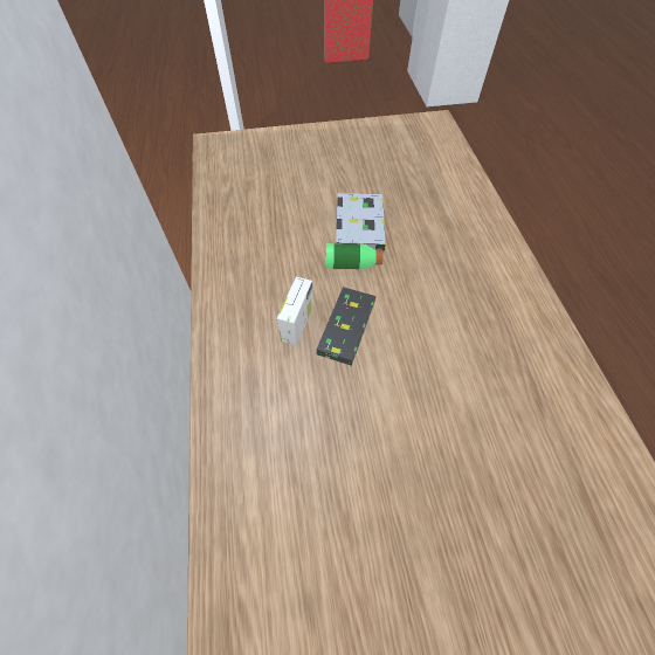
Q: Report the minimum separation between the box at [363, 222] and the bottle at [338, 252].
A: ~0.8cm
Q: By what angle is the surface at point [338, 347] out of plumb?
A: ~90°
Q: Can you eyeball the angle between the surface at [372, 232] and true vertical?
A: ~90°
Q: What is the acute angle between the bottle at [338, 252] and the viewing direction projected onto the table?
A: ~89°
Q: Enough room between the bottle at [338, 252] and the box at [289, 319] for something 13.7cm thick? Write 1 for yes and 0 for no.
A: 0
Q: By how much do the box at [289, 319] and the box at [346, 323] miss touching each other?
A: ~4.0cm
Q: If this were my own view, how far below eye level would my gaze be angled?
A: ~58°
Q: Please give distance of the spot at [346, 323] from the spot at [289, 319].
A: ~11.5cm
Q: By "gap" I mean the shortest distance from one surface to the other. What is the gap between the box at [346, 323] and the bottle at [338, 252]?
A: ~4.7cm
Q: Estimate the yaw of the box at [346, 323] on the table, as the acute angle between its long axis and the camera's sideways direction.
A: ~70°
